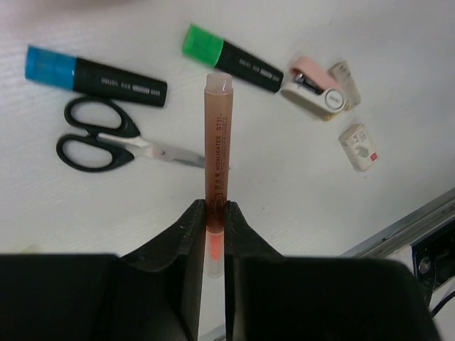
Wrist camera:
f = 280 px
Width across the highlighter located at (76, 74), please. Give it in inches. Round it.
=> roughly 1 inch
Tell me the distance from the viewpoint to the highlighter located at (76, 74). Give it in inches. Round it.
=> It's roughly 8 inches from the lens.
